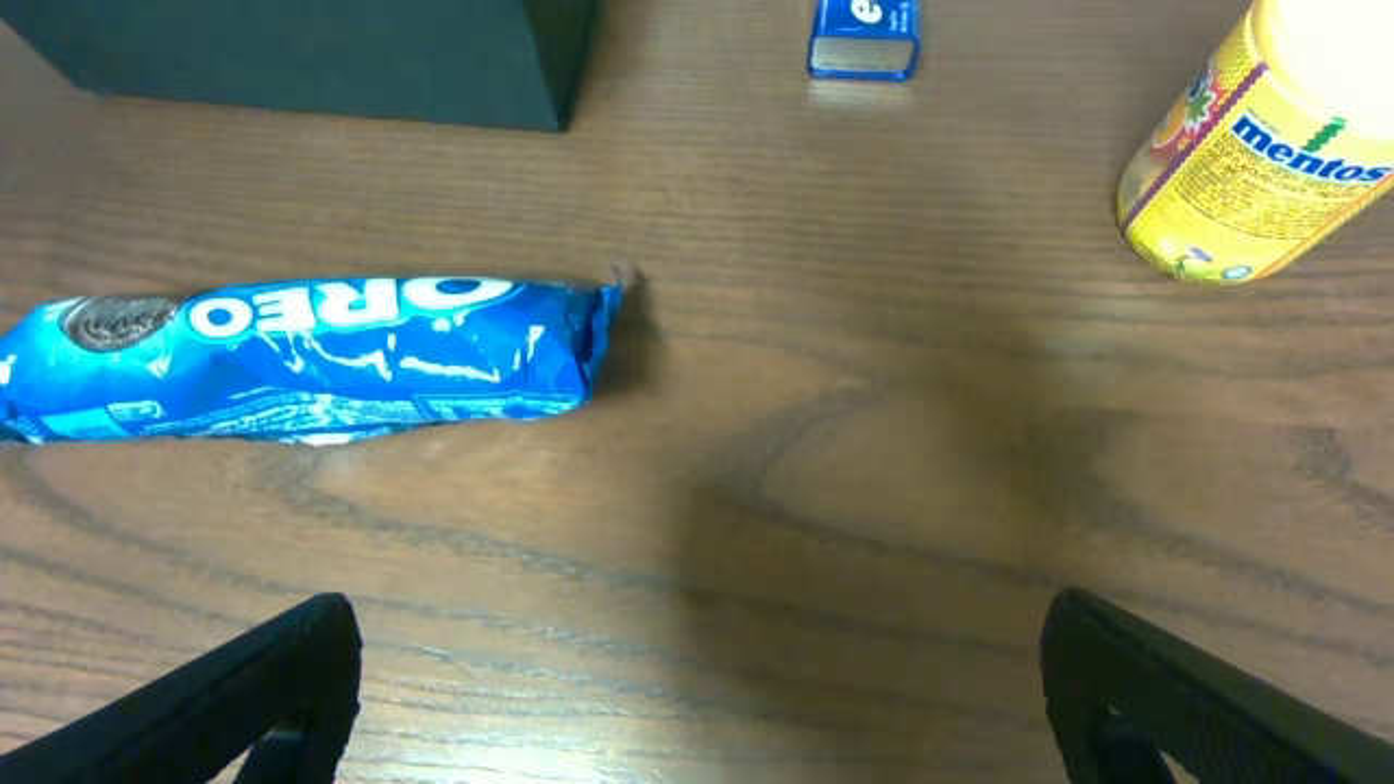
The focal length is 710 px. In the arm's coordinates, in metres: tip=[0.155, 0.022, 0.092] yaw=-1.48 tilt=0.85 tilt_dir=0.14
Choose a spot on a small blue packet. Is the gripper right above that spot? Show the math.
Small blue packet: at (865, 35)
Spot straight below the gripper: (711, 676)
Gap right in the picture ≈ 0.055 m
Gap up in the picture ≈ 0.208 m
Picture right, in the arm's axes = (cos(yaw), sin(yaw)) = (cos(-1.48), sin(-1.48)) = (0.091, -0.996)
Picture up, in the arm's axes = (-sin(yaw), cos(yaw)) = (0.996, 0.091)
Move = gap right * picture right + gap up * picture up = 0.055 * (0.091, -0.996) + 0.208 * (0.996, 0.091) = (0.212, -0.036) m
Target = tip + move = (0.155, 0.022) + (0.212, -0.036) = (0.367, -0.014) m
Distance to move = sqrt(0.212^2 + (-0.036)^2) = 0.215 m
Lined up (within 0.02 m)? 0.215 >= 0.02, so no
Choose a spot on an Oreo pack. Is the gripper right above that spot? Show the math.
Oreo pack: at (295, 358)
Spot straight below the gripper: (711, 676)
Gap right in the picture ≈ -0.108 m
Gap up in the picture ≈ 0.074 m
Picture right, in the arm's axes = (cos(yaw), sin(yaw)) = (cos(-1.48), sin(-1.48)) = (0.091, -0.996)
Picture up, in the arm's axes = (-sin(yaw), cos(yaw)) = (0.996, 0.091)
Move = gap right * picture right + gap up * picture up = -0.108 * (0.091, -0.996) + 0.074 * (0.996, 0.091) = (0.064, 0.114) m
Target = tip + move = (0.155, 0.022) + (0.064, 0.114) = (0.219, 0.136) m
Distance to move = sqrt(0.064^2 + 0.114^2) = 0.131 m
Lined up (within 0.02 m)? 0.131 >= 0.02, so no
